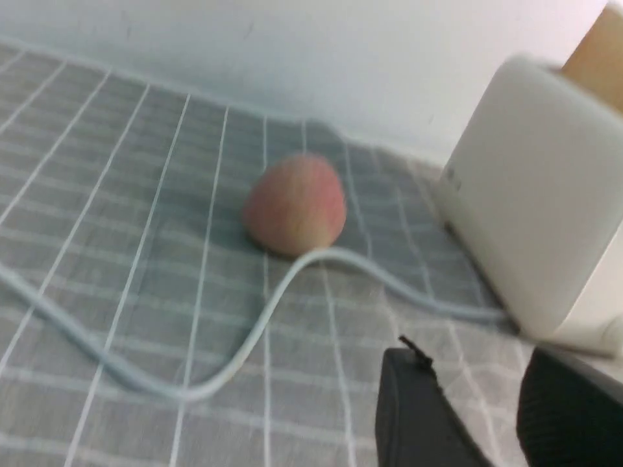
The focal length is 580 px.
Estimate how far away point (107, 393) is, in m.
0.302
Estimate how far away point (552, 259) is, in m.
0.418
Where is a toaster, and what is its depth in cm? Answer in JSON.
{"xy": [542, 194], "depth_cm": 44.1}
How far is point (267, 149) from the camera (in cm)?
64.5
